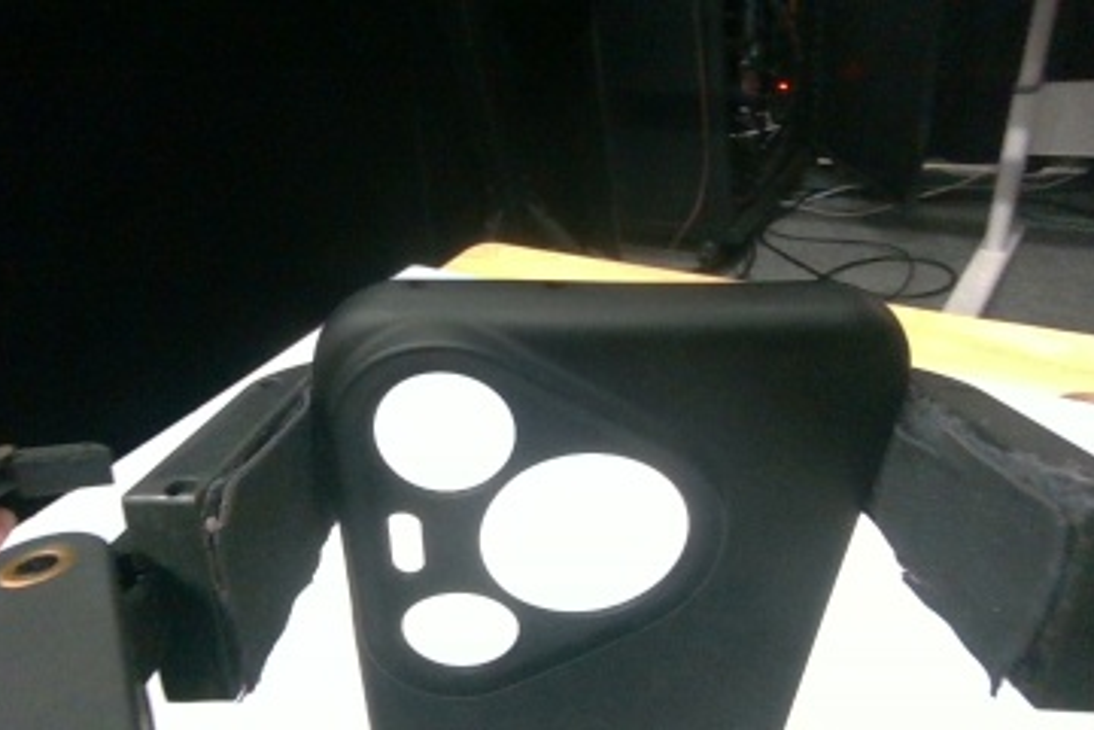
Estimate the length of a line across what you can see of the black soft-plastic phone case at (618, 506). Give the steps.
Physical size ≈ 7.0 cm
Opposite edges: (335, 506), (858, 506)
Size in pixels = 858 − 335 = 523 px
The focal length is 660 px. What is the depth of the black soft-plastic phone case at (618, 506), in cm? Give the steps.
Depth = focal length × physical size / size in pixels = 660 × 7.0 / 523 = 8.8 cm
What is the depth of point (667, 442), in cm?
8.3
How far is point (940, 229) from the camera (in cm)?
170.4
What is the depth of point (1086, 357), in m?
0.402
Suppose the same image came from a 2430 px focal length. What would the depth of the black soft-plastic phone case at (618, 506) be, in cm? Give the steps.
Depth = focal length × physical size / size in pixels = 2430 × 7.0 / 523 = 32.5 cm
